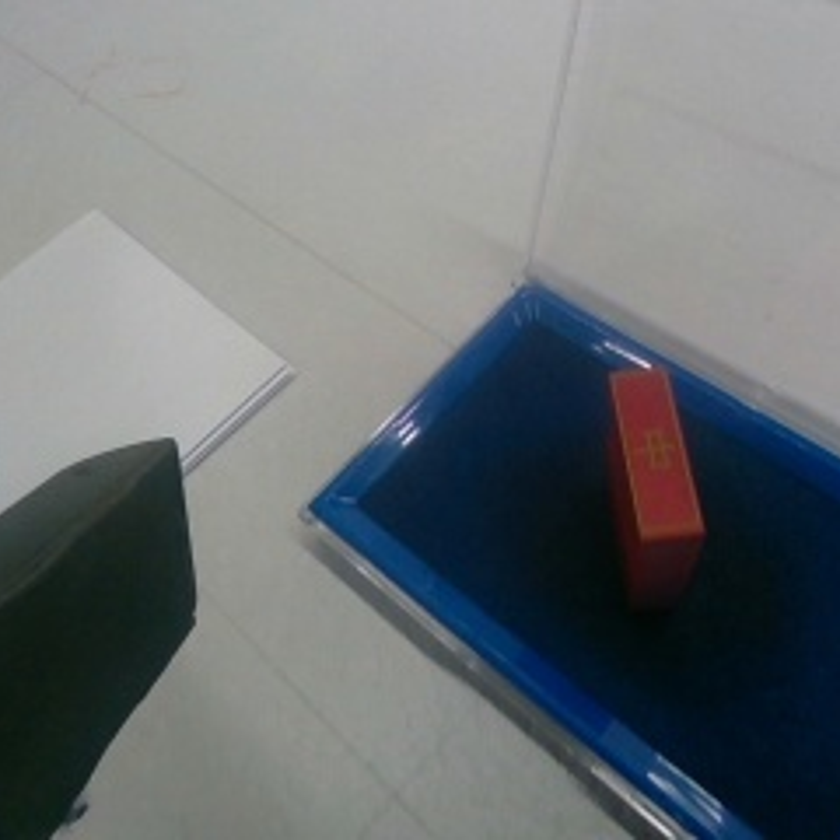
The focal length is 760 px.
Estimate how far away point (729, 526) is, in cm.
16.1
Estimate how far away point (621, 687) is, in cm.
14.8
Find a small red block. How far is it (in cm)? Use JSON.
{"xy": [656, 484], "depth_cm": 12.4}
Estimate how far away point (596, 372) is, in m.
0.185
